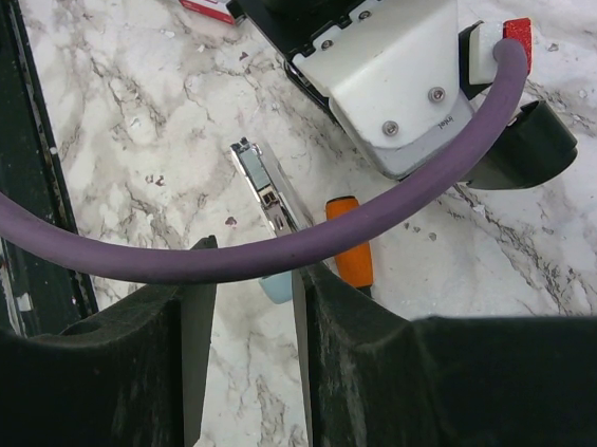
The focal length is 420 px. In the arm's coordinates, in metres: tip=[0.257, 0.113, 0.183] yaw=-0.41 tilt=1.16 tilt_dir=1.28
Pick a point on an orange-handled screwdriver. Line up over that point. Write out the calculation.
Orange-handled screwdriver: at (355, 262)
Where the gripper would land: (322, 283)
Offset right in the picture: about 0.027 m
Offset up in the picture: about 0.012 m
Picture right, in the arm's axes = (cos(yaw), sin(yaw)) = (cos(-0.41), sin(-0.41)) = (0.917, -0.399)
Picture up, in the arm's axes = (-sin(yaw), cos(yaw)) = (0.399, 0.917)
Move = offset right * picture right + offset up * picture up = 0.027 * (0.917, -0.399) + 0.012 * (0.399, 0.917) = (0.030, 0.000) m
New position = tip + move = (0.257, 0.113) + (0.030, 0.000) = (0.287, 0.113) m
Length of the move = sqrt(0.030^2 + 0.000^2) = 0.030 m
Already lined up (within 0.02 m)? 0.030 >= 0.02, so no
